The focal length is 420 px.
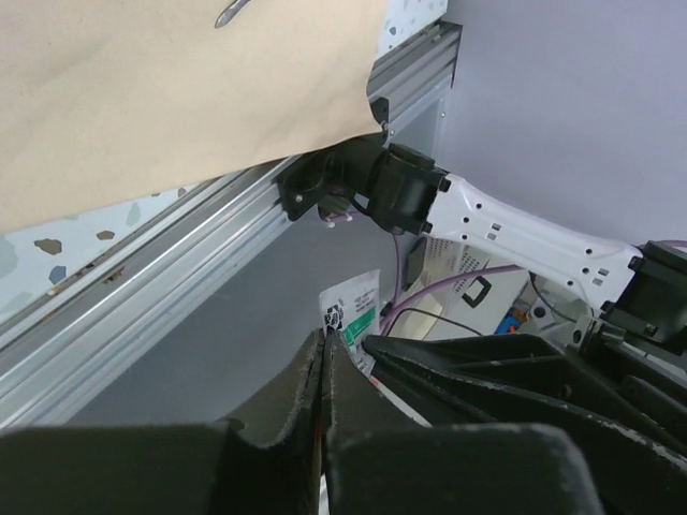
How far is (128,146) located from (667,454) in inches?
13.22

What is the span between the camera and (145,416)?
1.500ft

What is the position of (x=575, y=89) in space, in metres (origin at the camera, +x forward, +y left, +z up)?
(0.576, -0.314, 0.238)

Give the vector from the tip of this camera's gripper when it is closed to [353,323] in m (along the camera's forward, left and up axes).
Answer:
(0.022, -0.010, -0.001)

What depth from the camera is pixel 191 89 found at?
1.043 feet

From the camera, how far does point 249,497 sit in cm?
4.5

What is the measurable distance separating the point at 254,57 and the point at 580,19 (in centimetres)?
42.8

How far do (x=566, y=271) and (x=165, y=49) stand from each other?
385 mm

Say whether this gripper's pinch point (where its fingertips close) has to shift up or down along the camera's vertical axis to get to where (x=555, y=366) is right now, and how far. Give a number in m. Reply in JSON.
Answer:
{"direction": "down", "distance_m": 0.019}

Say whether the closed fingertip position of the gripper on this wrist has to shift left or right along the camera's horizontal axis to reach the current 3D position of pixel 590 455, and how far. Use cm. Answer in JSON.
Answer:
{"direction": "right", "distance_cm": 7.9}

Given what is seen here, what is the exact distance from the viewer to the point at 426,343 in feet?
0.617

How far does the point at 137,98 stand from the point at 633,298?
1.458 ft

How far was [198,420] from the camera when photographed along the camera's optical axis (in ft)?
1.794

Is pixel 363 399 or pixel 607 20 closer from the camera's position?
pixel 363 399

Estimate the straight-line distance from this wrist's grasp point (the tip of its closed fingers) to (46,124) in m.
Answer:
0.231

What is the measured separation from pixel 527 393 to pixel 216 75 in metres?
0.316

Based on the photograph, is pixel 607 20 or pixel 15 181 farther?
pixel 607 20

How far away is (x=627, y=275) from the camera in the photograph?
1.237ft

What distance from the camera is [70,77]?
249 millimetres

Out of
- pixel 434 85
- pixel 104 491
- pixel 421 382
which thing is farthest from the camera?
pixel 434 85

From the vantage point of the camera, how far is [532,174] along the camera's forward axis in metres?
0.703

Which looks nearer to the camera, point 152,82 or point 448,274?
point 152,82

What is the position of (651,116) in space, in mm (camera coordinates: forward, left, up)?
(538, -391, 188)

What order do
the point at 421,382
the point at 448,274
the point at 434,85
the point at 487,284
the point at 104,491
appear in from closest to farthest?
the point at 104,491, the point at 421,382, the point at 434,85, the point at 448,274, the point at 487,284

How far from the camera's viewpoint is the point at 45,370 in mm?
332

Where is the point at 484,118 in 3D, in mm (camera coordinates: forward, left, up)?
(694, -224, 237)

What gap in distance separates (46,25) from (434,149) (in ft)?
2.066
